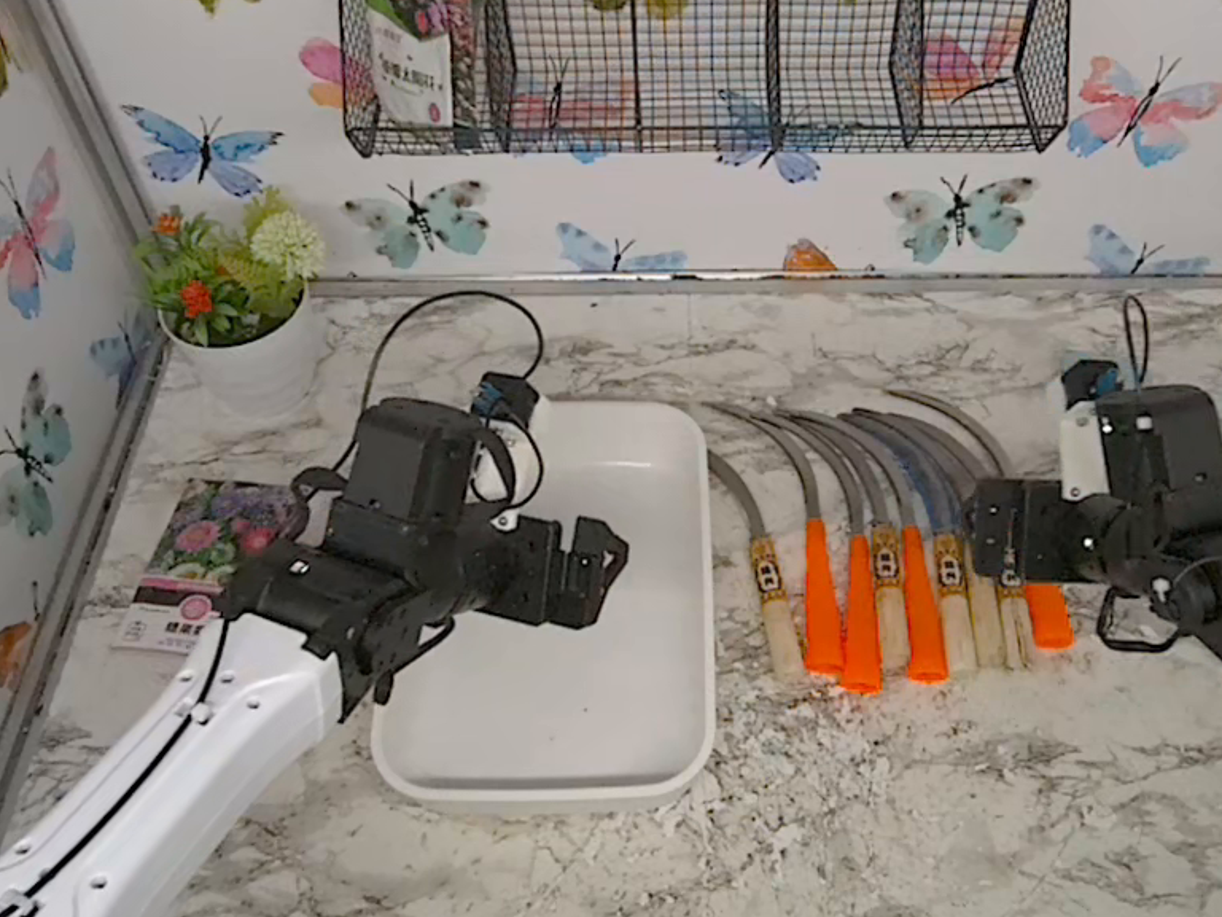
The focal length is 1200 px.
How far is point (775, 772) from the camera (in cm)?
91.0
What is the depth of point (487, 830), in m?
0.88
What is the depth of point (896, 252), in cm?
125.8
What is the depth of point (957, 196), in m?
1.21
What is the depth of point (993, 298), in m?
1.23
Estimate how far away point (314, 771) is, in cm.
91.0
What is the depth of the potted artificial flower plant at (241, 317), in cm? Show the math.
True span ≈ 18.4 cm
Endpoints: (226, 218), (256, 416)
Apparent span = sqrt((256 - 226)^2 + (416 - 218)^2) = 200 px
Depth = focal length * true span / apparent span = 1200 * 18.4 / 200 = 110.4 cm
